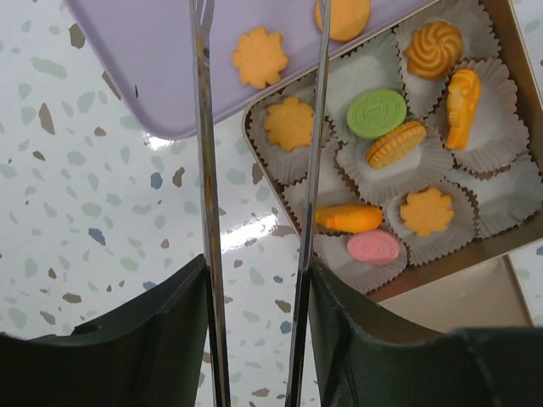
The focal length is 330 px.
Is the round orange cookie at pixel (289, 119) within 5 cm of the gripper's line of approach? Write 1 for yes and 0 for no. 1
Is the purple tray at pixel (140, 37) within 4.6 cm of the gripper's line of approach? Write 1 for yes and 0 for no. 0
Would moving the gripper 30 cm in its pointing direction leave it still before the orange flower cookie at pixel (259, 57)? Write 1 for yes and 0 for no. 0
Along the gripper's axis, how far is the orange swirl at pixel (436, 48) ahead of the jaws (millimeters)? 166 mm.
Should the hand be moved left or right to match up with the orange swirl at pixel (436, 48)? Right.
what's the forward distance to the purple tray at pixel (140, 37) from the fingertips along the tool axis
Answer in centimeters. 20.1 cm.
